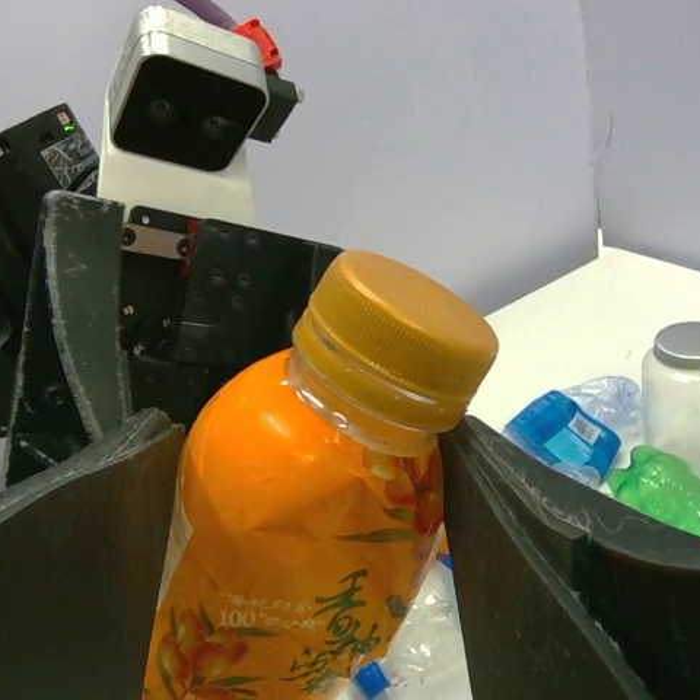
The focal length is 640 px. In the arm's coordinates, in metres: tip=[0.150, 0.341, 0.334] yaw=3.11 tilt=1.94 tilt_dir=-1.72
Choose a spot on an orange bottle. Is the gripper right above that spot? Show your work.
Orange bottle: pixel (305, 528)
Where the gripper would land: (307, 426)
Error right in the image ≈ -0.001 m
Error up in the image ≈ -0.031 m
Image right, in the arm's axes = (cos(yaw), sin(yaw)) = (cos(3.11), sin(3.11)) = (-1.000, 0.032)
Image up, in the arm's axes = (-sin(yaw), cos(yaw)) = (-0.032, -1.000)
Move = error right × image right + error up × image up = -0.001 × (-1.000, 0.032) + (-0.031) × (-0.032, -1.000) = (0.002, 0.031) m
Goal = tip + move = (0.150, 0.341) + (0.002, 0.031) = (0.152, 0.372) m
Distance to move = √(0.002² + 0.031²) = 0.031 m
Lined up (within 0.02 m)? 0.031 ≥ 0.02, so no
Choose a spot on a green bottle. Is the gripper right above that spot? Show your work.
Green bottle: pixel (658, 487)
Where the gripper would land: (307, 426)
Error right in the image ≈ 0.181 m
Error up in the image ≈ 0.233 m, ignoring height (the point only appears below the landing spot because of the viewpoint)
Image right, in the arm's axes = (cos(yaw), sin(yaw)) = (cos(3.11), sin(3.11)) = (-1.000, 0.032)
Image up, in the arm's axes = (-sin(yaw), cos(yaw)) = (-0.032, -1.000)
Move = error right × image right + error up × image up = 0.181 × (-1.000, 0.032) + 0.233 × (-0.032, -1.000) = (-0.188, -0.227) m
Goal = tip + move = (0.150, 0.341) + (-0.188, -0.227) = (-0.038, 0.114) m
Distance to move = √((-0.188)² + (-0.227)²) = 0.295 m
Lined up (within 0.02 m)? 0.295 ≥ 0.02, so no
